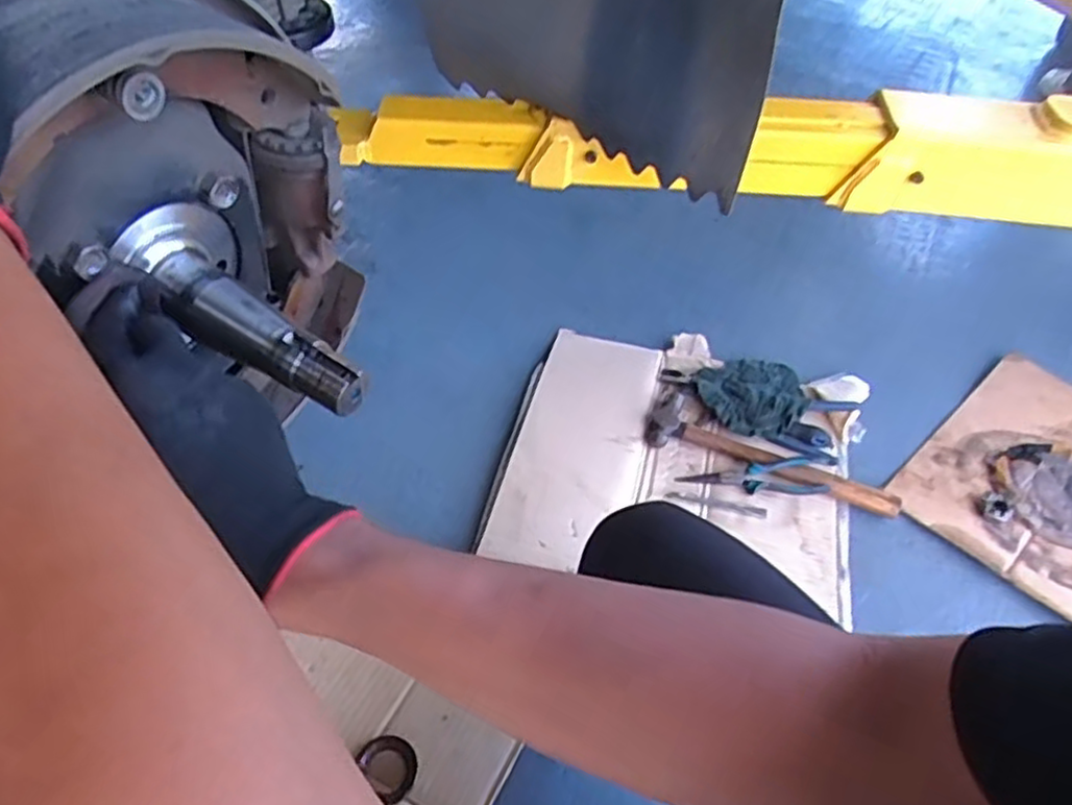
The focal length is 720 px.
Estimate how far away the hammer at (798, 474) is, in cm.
100.3
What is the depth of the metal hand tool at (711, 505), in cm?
96.1
